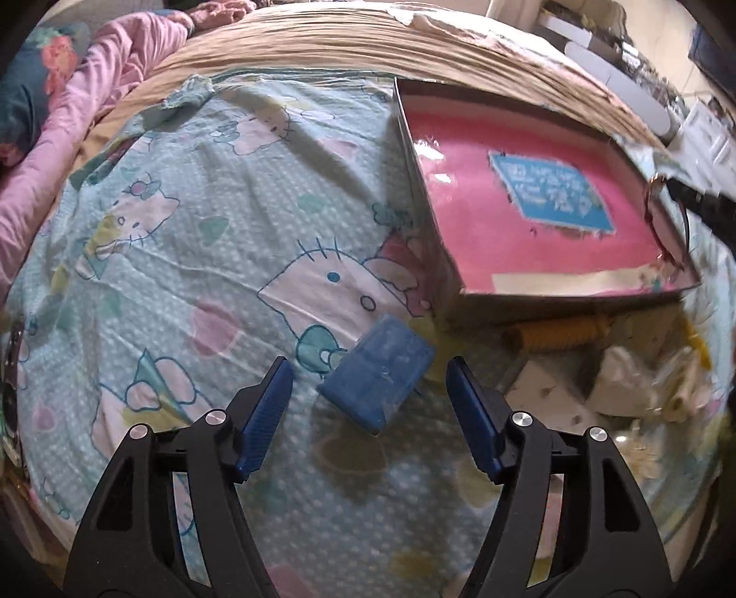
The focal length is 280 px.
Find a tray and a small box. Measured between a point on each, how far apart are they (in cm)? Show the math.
Tray: pixel (433, 221), depth ~ 13.0 cm
Small box: pixel (377, 375), depth ~ 10.5 cm
Difference in the image plane ~ 7.1 cm
Depth difference = 13.0 - 10.5 = 2.5 cm
Total distance = sqrt(difference in the image plane**2 + depth difference**2) = sqrt(7.1**2 + 2.5**2) = 7.5 cm
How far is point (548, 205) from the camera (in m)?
0.184
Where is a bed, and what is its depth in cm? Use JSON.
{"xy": [184, 230], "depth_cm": 16.2}
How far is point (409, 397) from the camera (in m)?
0.121
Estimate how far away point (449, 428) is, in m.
0.114
